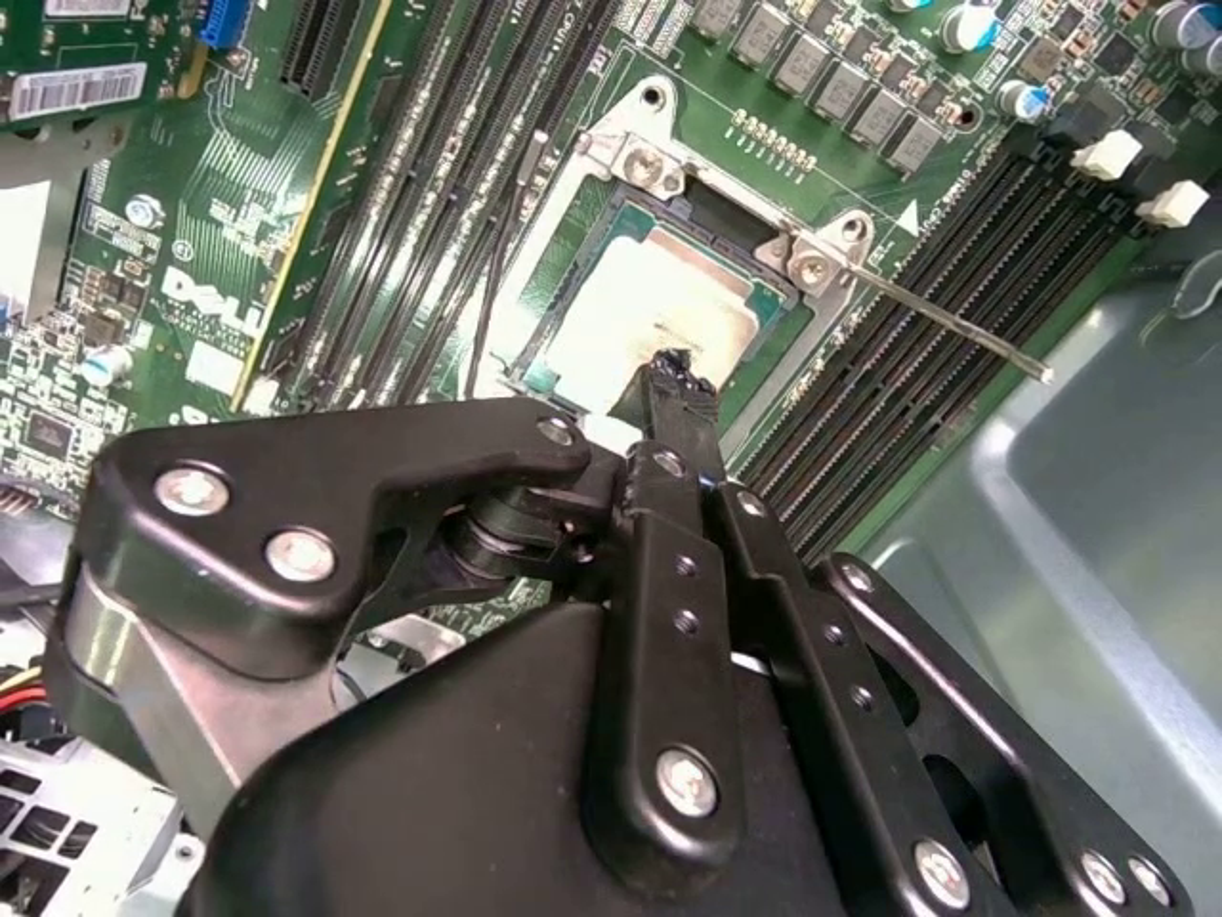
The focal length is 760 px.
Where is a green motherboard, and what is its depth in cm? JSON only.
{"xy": [354, 186], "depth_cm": 16.6}
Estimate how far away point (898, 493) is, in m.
0.21
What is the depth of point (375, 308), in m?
0.19
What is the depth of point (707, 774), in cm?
6.5
